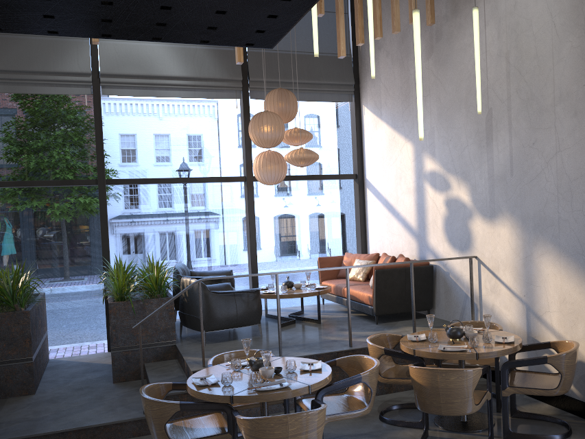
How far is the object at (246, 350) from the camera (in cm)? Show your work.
Edge pixels: (248, 338), (248, 362)
Actual size ≈ 19.5 cm
Apparent size = 362 − 338 = 24 px
Focal length ≈ 610 px
Depth = focal length × actual size / apparent size = 610 × 19.5 / 24 = 495.6 cm
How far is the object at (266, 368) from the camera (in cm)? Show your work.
Edge pixels: (266, 350), (266, 381)
Actual size ≈ 22.5 cm
Apparent size = 381 − 350 = 31 px
Depth = focal length × actual size / apparent size = 610 × 22.5 / 31 = 442.7 cm
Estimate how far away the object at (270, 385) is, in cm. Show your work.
Edge pixels: (251, 389), (288, 382)
Actual size ≈ 26.8 cm
Apparent size = √((288 − 251)² + (389 − 382)²) = 38 px
Depth = focal length × actual size / apparent size = 610 × 26.8 / 38 = 430.2 cm
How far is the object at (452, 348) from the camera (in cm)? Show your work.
Edge pixels: (438, 348), (471, 348)
Actual size ≈ 28.2 cm
Apparent size = 471 − 438 = 33 px
Depth = focal length × actual size / apparent size = 610 × 28.2 / 33 = 521.3 cm
